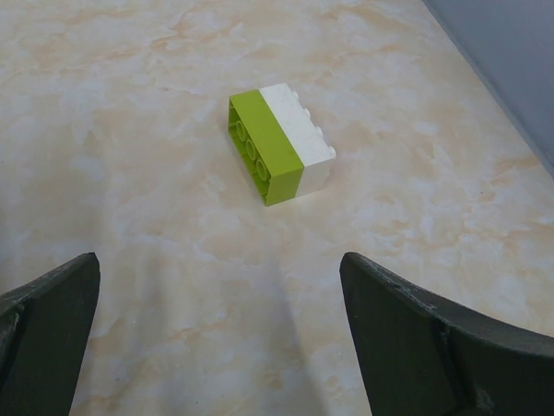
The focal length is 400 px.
The distance between the lens and the green-and-white brick at [279, 145] is 8.8 inches.
The distance between the lens and pixel [464, 142] is 11.4 inches.
Pixel [56, 149] and the green-and-white brick at [279, 145] are 5.6 inches apart.
Pixel [72, 250] appears at a camera distance of 8.2 inches.
A string stretched from pixel [453, 286] to pixel [464, 142] would measure 4.4 inches.
